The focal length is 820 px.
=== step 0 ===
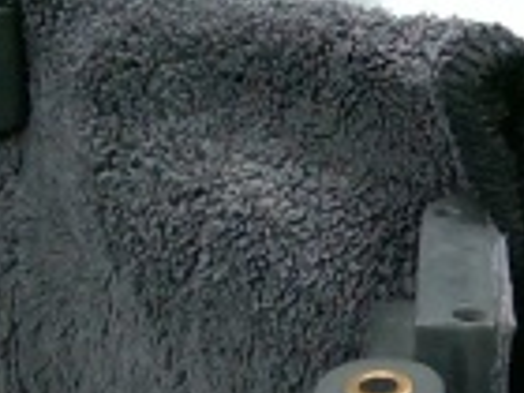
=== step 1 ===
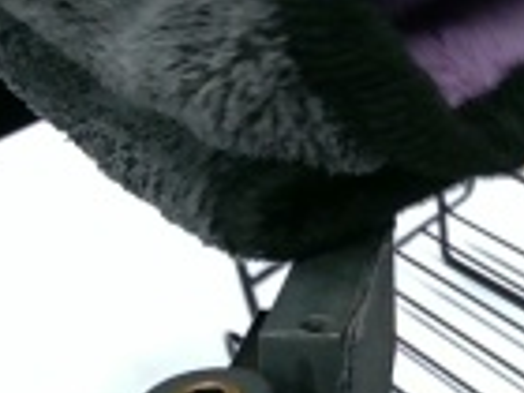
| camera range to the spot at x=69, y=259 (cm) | 45 |
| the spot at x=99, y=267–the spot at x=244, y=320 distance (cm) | 9 |
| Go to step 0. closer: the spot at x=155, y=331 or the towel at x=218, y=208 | towel at x=218, y=208 |
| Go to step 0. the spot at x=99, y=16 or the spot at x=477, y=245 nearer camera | spot at x=477, y=245 |
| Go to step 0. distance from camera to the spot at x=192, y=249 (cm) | 14 |
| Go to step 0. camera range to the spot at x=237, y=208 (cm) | 13 |
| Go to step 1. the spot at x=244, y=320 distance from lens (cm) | 39 |
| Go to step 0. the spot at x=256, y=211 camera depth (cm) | 13 |
